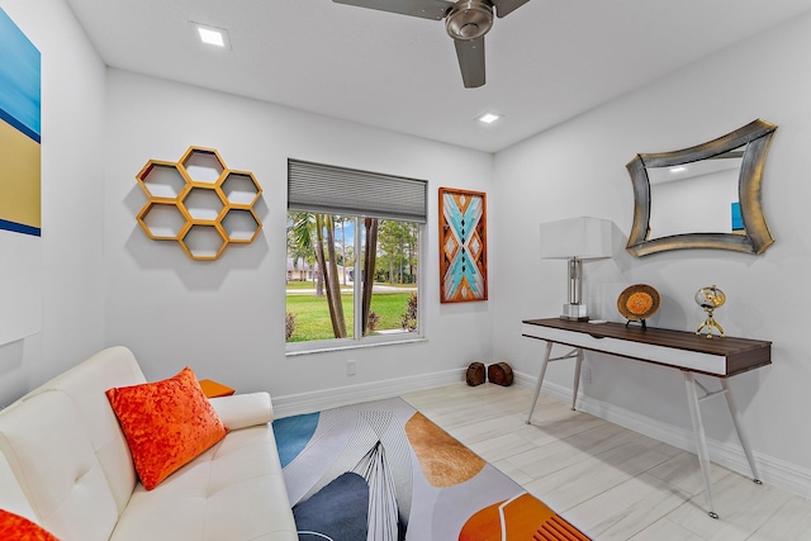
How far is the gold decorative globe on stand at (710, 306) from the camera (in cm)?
210.6
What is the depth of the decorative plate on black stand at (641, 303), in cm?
249.8
